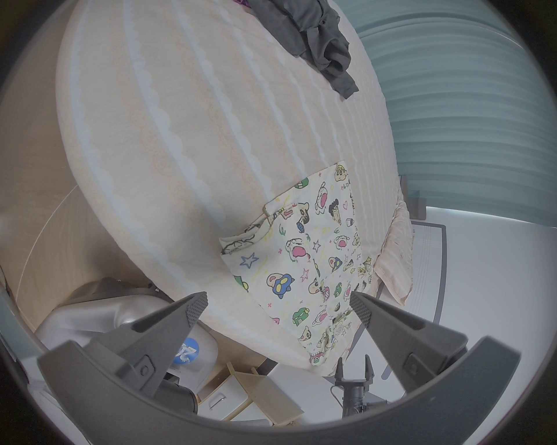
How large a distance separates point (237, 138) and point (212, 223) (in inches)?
4.18

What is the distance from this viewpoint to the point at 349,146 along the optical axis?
0.35m

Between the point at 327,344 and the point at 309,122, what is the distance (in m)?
0.58

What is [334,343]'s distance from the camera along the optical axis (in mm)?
467

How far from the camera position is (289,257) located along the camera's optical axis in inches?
8.65

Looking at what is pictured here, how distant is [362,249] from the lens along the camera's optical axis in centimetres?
46.9

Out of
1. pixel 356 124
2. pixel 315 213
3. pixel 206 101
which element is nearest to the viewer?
pixel 206 101

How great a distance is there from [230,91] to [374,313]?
10.04 inches

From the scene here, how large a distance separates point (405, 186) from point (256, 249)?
1.87 meters

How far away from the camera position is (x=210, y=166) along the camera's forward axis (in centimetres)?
14.9

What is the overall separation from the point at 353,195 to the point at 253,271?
33.8 centimetres

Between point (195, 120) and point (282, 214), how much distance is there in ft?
0.52

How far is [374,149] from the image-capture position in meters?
0.51

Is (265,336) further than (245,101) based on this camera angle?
Yes

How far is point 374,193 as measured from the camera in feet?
1.74

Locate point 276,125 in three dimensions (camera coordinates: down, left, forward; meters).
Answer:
(-0.142, 0.002, 0.198)

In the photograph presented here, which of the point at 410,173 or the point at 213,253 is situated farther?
the point at 410,173

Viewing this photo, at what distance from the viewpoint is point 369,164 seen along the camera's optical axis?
0.47 m

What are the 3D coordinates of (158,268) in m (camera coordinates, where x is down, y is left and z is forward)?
(0.049, 0.128, 0.132)

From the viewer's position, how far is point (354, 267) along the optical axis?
17.26 inches

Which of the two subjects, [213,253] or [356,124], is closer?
[213,253]

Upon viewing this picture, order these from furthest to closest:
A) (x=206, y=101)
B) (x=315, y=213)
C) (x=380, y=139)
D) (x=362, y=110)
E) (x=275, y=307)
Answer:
(x=380, y=139) > (x=362, y=110) > (x=315, y=213) > (x=275, y=307) > (x=206, y=101)

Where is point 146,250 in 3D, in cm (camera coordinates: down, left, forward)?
(2.8, 13.4, 12.1)
